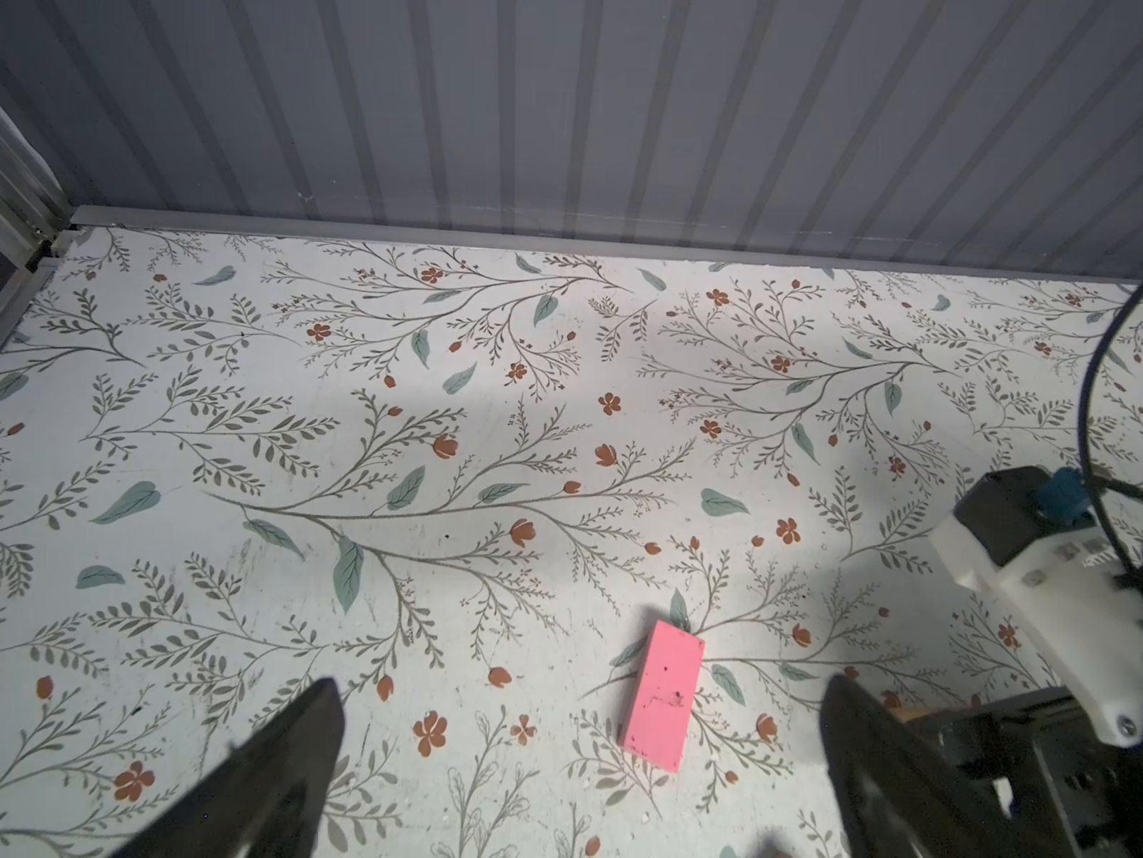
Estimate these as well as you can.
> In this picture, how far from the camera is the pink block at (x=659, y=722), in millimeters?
approximately 239 millimeters
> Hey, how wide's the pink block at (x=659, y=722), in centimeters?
approximately 2.9 centimeters
